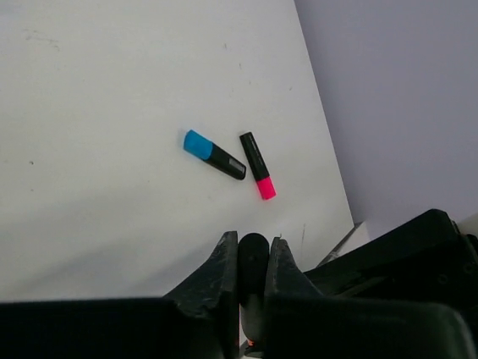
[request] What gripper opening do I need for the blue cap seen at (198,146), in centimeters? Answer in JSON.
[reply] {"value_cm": 2.5}
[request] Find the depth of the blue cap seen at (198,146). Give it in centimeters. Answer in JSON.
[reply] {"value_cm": 40.4}
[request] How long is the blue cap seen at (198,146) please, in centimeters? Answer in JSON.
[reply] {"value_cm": 3.6}
